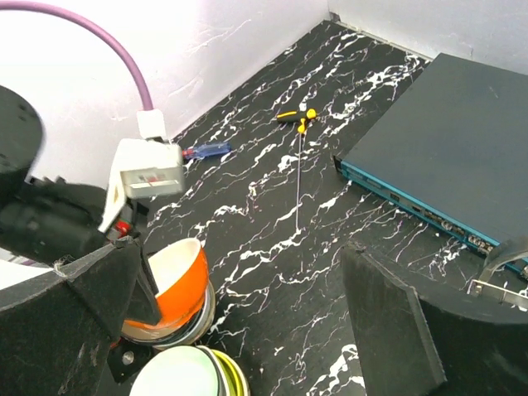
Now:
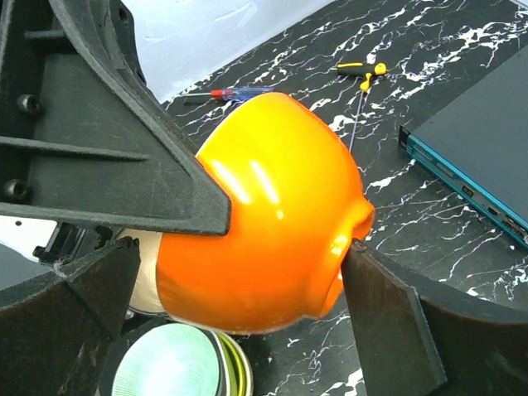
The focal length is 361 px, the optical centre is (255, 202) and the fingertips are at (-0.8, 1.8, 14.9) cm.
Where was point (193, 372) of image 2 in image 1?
[197, 387]
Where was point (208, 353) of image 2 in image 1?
[209, 371]
